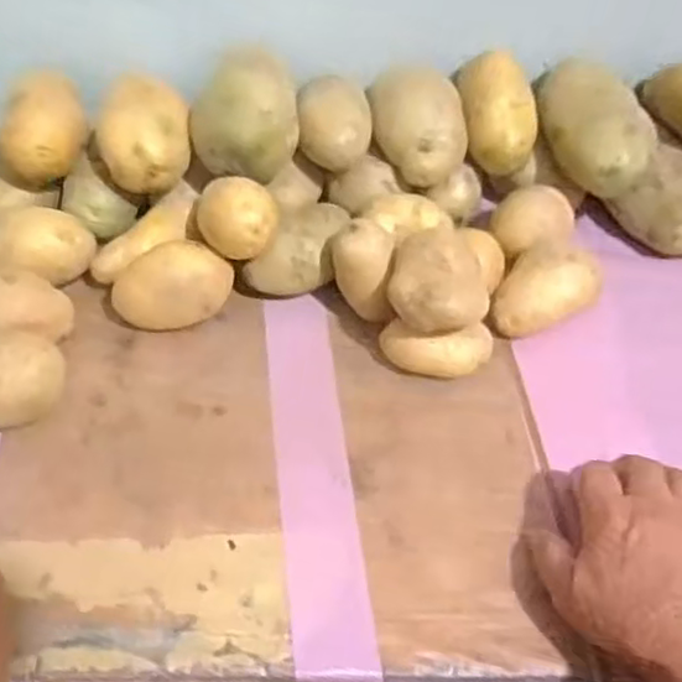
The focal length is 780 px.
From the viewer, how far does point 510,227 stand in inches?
24.19

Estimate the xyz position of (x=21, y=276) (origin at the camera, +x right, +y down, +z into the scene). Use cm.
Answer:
(-22.2, -4.4, 51.0)

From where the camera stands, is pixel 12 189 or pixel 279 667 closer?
pixel 279 667

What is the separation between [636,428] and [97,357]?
0.368m

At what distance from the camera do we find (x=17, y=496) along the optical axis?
45.8 cm

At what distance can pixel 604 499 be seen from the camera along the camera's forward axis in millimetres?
440

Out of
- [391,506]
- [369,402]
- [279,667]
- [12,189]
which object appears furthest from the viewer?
[12,189]

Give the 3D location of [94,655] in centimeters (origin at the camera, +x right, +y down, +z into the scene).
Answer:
(-13.6, 17.4, 40.4)

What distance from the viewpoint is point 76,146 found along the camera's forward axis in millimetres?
584

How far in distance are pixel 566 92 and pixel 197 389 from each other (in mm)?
344

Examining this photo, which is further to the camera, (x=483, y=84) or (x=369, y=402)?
(x=483, y=84)

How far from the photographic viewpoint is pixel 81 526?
45.3 centimetres

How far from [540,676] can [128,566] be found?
232 mm

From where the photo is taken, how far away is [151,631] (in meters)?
0.413

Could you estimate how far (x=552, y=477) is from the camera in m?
0.506

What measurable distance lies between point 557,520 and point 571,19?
38.5 cm

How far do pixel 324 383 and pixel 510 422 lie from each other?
122 mm

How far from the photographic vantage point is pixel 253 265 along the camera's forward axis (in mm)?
570

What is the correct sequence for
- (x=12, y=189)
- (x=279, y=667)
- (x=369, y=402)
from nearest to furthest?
1. (x=279, y=667)
2. (x=369, y=402)
3. (x=12, y=189)

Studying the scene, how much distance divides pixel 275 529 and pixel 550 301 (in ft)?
0.806

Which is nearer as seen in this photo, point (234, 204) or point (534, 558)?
point (534, 558)

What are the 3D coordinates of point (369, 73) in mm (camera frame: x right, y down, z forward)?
(16, -206, 628)

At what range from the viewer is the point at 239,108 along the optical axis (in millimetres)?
561
